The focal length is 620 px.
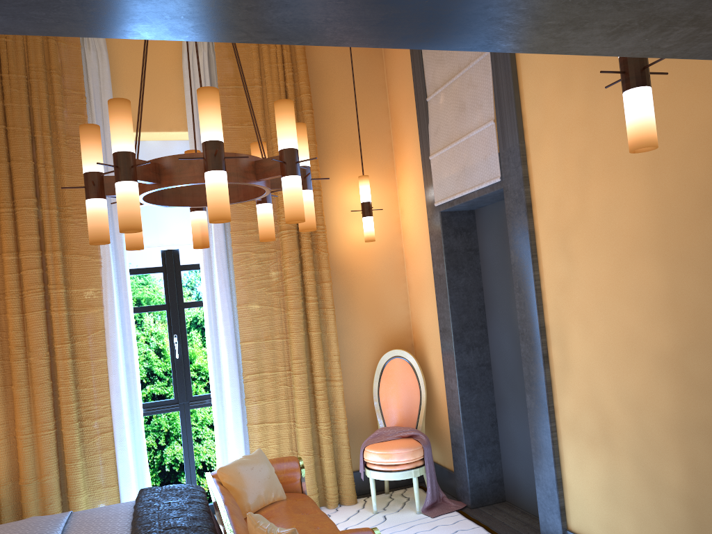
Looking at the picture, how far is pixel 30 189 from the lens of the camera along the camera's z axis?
4.19 m

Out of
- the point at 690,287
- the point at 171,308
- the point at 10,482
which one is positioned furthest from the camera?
the point at 171,308

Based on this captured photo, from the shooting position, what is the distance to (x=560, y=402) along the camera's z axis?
340 cm

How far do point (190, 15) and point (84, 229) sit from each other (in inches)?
144

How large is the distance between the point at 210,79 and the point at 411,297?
2.37 m

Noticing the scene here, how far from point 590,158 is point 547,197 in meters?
0.39

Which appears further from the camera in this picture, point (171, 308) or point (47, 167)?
point (171, 308)

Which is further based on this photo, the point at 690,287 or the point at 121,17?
the point at 690,287

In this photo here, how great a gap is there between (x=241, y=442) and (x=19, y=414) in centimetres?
150

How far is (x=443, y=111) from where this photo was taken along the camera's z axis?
4.30 meters

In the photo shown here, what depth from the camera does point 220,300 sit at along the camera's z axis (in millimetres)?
4603

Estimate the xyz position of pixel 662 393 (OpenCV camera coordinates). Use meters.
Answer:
(1.35, 0.50, 2.71)

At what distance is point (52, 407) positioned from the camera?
418cm

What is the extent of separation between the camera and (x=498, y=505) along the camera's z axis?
14.7 ft

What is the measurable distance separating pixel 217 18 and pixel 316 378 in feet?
12.7

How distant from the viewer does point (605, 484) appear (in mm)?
3106

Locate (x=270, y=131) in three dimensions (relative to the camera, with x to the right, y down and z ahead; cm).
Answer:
(-66, -115, 478)

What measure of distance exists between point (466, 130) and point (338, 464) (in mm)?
2682

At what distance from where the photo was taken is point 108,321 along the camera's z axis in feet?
14.3

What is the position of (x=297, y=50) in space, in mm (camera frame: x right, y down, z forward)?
(-460, -1817, 4879)

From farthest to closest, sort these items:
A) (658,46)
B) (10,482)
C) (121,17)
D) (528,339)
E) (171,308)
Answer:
(171,308) > (10,482) > (528,339) > (658,46) > (121,17)

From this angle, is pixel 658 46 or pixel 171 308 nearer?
pixel 658 46

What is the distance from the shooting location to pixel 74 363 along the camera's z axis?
14.0ft
